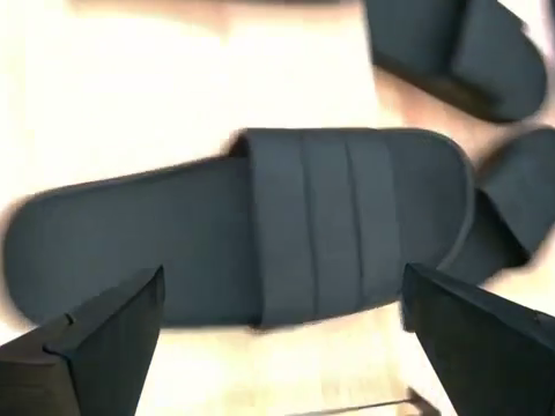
Give me the depth of pixel (476,22). Answer in cm. Roughly is fine. Return JSON.
Answer: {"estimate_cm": 37}
Can you tell how far pixel (509,319) is from the camera, in cm? Roughly is fine. Return JSON.
Answer: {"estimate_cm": 7}
Which is at a greater distance from the camera, pixel (519,399) or pixel (304,169)? Return JSON.
Answer: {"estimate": "pixel (304,169)"}
camera to pixel (473,244) distance pls
Answer in cm. Roughly is fine. Return JSON.
Answer: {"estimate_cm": 37}
the camera and pixel (211,309) more than 9 cm apart? Return JSON.
Answer: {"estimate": true}
In this picture, how far from the camera is pixel (534,191), in cm? Roughly is fine. Return JSON.
Answer: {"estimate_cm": 37}
